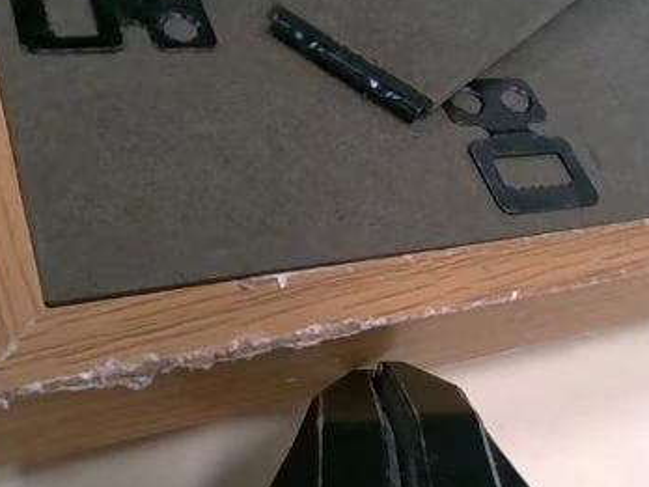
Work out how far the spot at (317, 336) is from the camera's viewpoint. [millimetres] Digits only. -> 88
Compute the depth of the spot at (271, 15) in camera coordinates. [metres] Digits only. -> 0.124
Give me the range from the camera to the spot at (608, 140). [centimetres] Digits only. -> 13.4
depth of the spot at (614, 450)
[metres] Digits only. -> 0.124
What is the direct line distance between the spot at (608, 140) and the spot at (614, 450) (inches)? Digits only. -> 2.2
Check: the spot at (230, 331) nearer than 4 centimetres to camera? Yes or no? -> no
